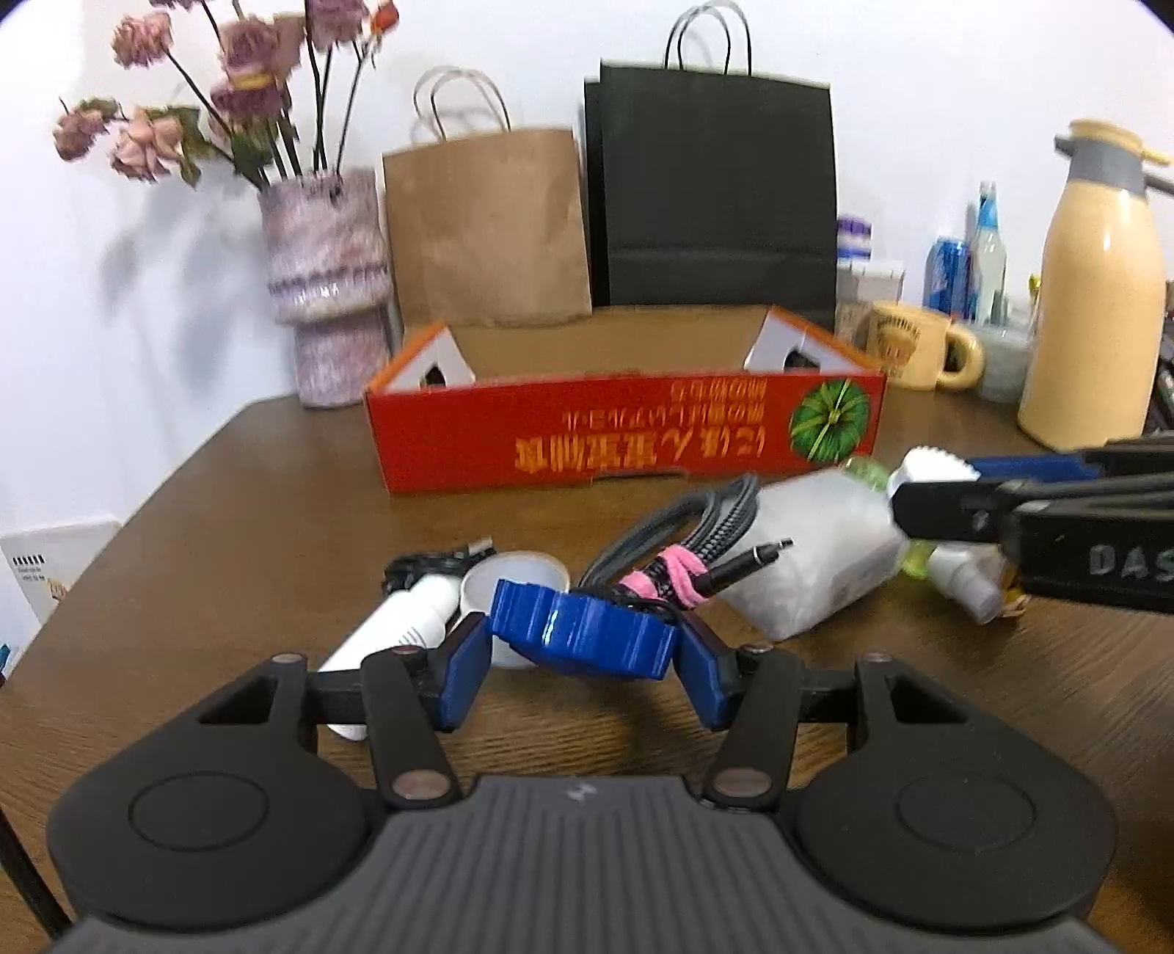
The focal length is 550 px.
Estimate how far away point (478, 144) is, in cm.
48.1
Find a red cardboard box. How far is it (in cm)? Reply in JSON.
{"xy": [706, 392], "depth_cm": 31.5}
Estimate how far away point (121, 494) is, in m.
0.640
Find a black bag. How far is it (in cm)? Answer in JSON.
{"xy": [711, 173], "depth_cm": 47.2}
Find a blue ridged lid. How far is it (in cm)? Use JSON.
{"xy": [564, 630], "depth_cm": 12.8}
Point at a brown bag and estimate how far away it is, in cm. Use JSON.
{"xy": [483, 213], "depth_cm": 50.9}
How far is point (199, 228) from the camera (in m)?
0.505
